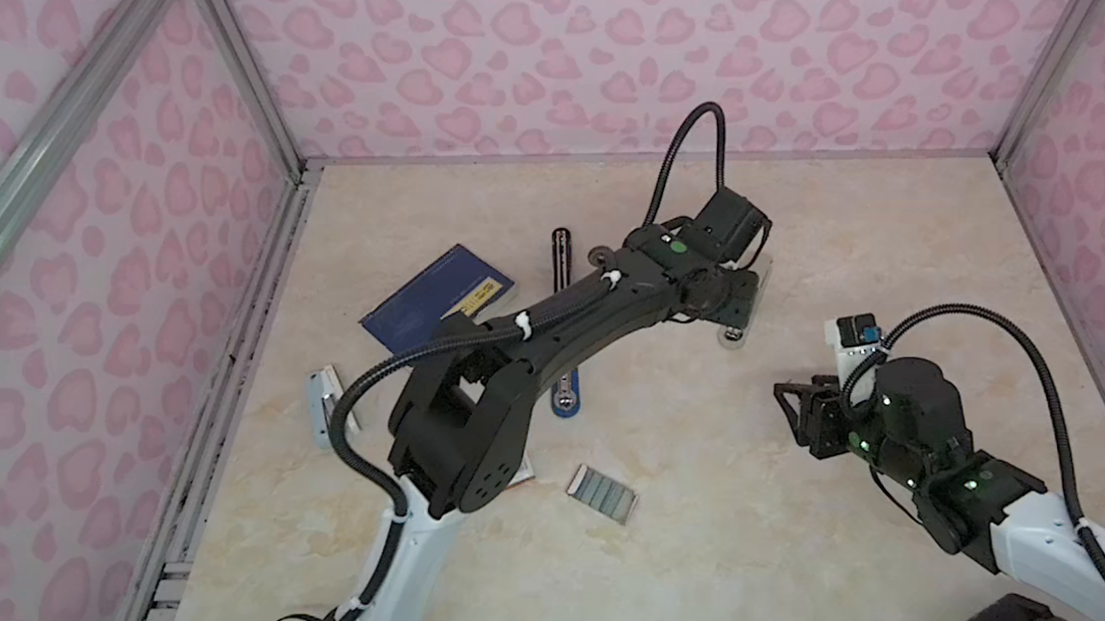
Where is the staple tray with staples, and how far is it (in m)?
(591, 487), 0.884 m
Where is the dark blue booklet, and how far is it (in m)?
(467, 284), 1.061 m
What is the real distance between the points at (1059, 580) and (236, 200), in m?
1.09
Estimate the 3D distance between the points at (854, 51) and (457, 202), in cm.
65.1
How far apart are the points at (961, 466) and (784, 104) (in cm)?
67.2
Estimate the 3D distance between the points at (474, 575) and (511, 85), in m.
0.69
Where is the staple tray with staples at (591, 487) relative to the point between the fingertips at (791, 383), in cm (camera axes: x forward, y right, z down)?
2.4, -23.2, 12.8
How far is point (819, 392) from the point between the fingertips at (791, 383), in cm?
9.0
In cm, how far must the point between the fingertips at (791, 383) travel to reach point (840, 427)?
11.1
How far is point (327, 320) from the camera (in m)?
1.03
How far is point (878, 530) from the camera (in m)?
0.86
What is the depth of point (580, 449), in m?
0.92
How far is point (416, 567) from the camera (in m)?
0.59
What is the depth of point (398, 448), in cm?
57.3
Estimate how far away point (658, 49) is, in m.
1.11
